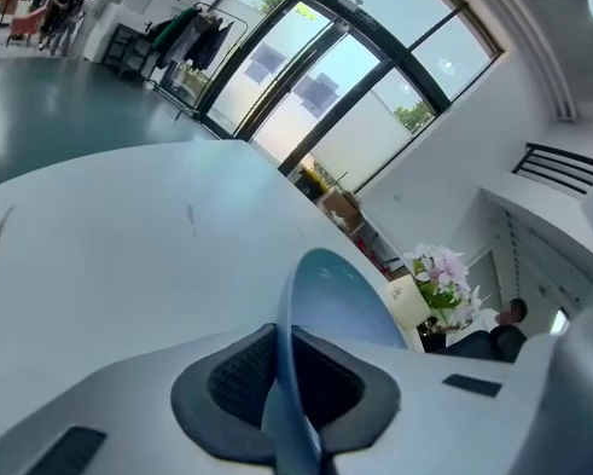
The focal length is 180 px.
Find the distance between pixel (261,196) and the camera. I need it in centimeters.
27.5
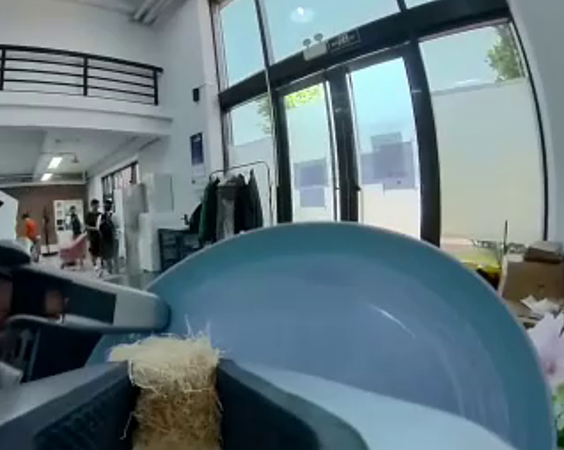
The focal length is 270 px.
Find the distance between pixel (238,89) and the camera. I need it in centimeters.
344.7
